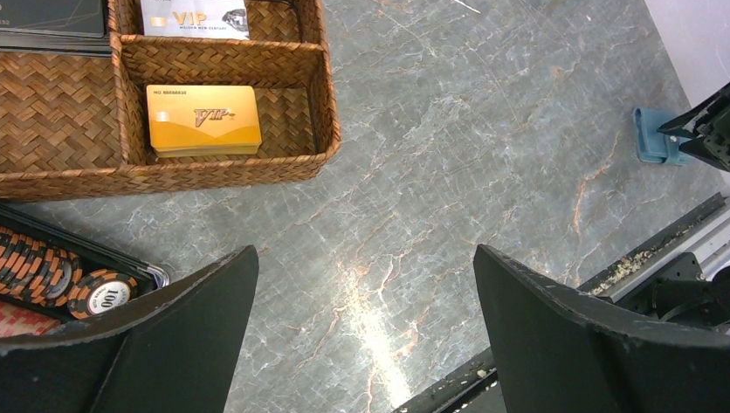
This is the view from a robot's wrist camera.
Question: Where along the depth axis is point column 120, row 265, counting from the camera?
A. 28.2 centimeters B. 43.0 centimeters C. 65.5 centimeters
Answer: A

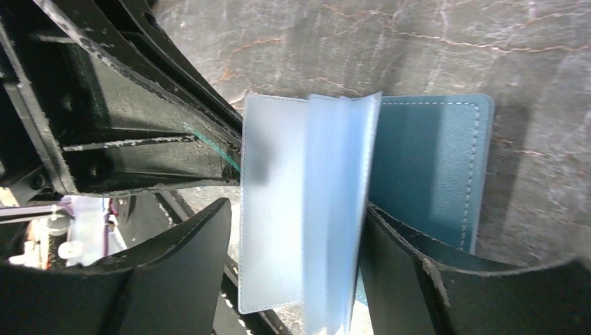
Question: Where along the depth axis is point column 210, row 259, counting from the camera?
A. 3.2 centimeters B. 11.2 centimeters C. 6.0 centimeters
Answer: B

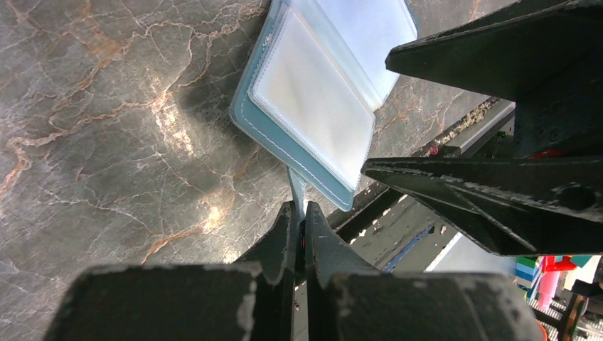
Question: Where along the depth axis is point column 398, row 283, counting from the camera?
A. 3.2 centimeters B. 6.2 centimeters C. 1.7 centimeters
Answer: A

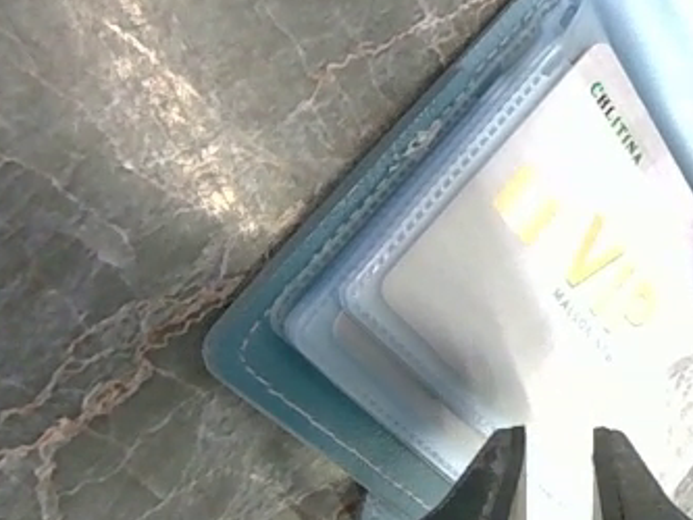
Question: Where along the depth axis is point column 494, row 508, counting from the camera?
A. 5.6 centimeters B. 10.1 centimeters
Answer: B

